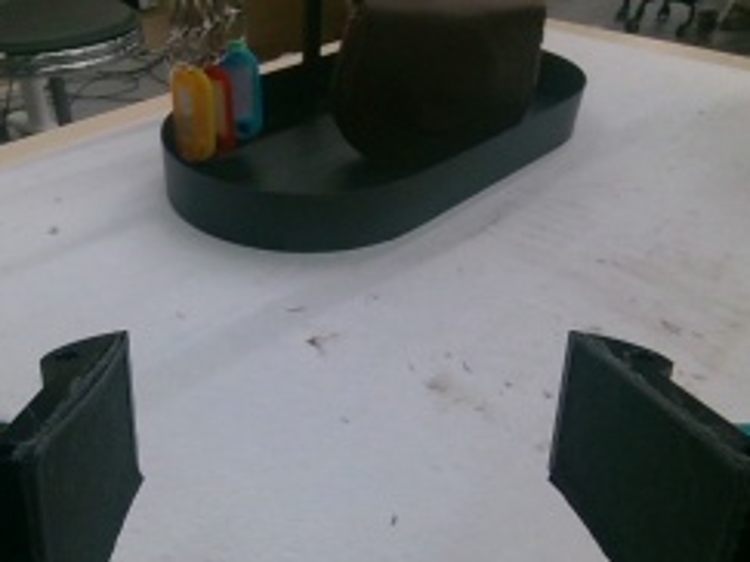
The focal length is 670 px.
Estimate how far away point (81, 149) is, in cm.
40.8
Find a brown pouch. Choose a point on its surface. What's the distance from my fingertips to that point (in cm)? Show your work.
Where the fingertips would meet: at (344, 414), depth ≈ 11.4 cm
Brown pouch: at (439, 57), depth ≈ 33.1 cm
Forward = object depth − fingertip depth = 33.1 − 11.4 = 21.7 cm
Right of the fingertips ≈ 6.6 cm
Down from the fingertips ≈ -16.3 cm
Total distance = √(forward² + right² + down²) = √(21.7² + 6.6² + (-16.3)²) = 27.9 cm
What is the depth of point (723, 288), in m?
0.294
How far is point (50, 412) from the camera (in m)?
0.081
